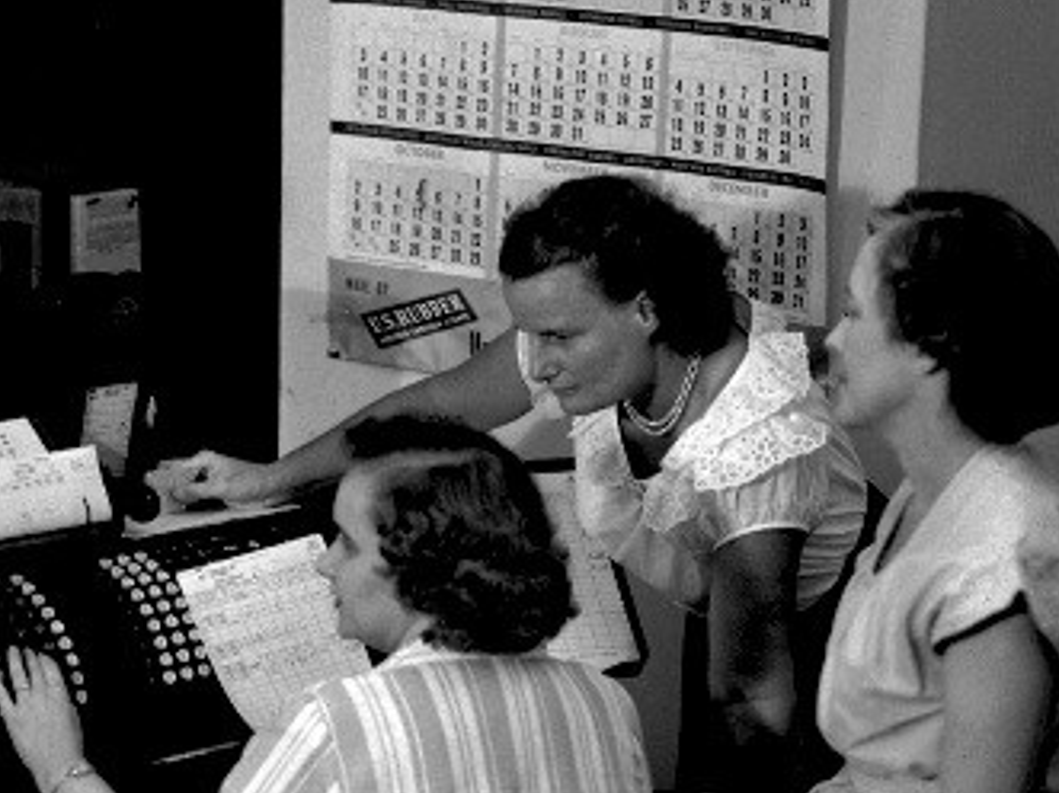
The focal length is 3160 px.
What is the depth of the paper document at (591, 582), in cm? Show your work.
Edges: (574, 476), (593, 669)
Real size ≈ 25.1 cm
Size in the image = √((593 − 574)² + (669 − 476)²) = 194 px
Distance from the camera = focal length × real size ÷ size in the image = 3160 × 25.1 ÷ 194 = 408.8 cm
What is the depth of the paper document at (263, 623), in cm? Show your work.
Edges: (207, 564), (274, 732)
Real size ≈ 21.4 cm
Size in the image = √((274 − 207)² + (732 − 564)²) = 181 px
Distance from the camera = focal length × real size ÷ size in the image = 3160 × 21.4 ÷ 181 = 373.6 cm
